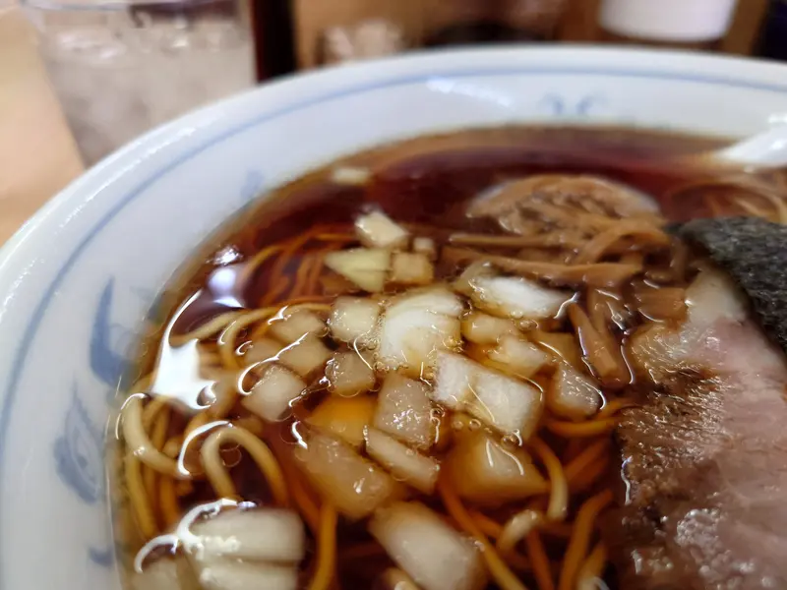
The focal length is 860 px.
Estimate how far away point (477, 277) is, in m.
0.203
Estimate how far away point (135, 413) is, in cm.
16.8
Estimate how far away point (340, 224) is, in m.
0.227
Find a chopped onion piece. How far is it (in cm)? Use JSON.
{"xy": [250, 536], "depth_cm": 15.3}
